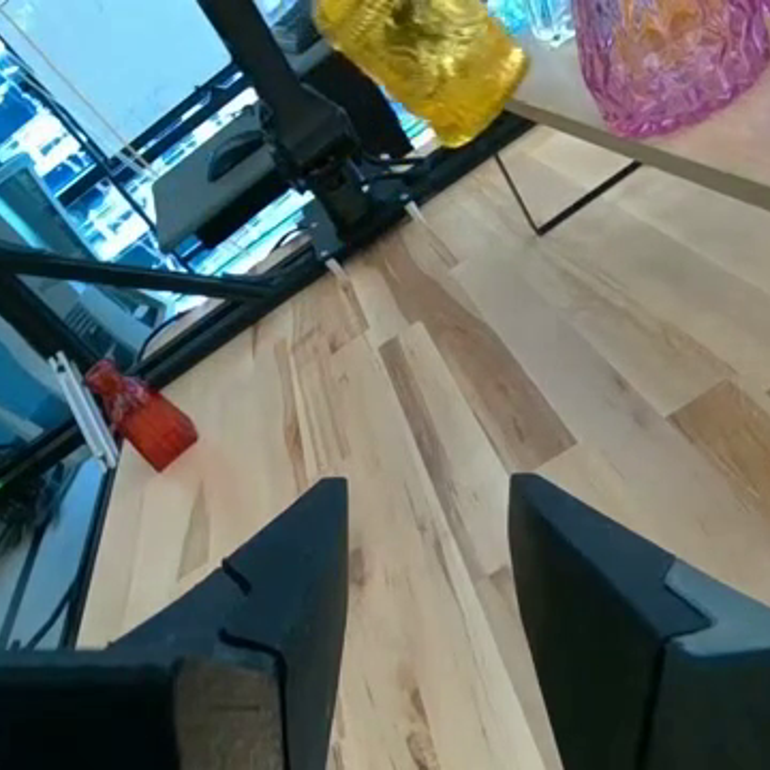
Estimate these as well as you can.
Switching this landscape shot to portrait by rotating it 90 degrees to the left, is the yellow vase at pixel (428, 45) below or above the pink vase at pixel (672, 52)?
=> Below
From the wrist camera's view, on which side of the gripper, left or right, could another object sit while sharing the pink vase at pixel (672, 52)'s side?
=> Right
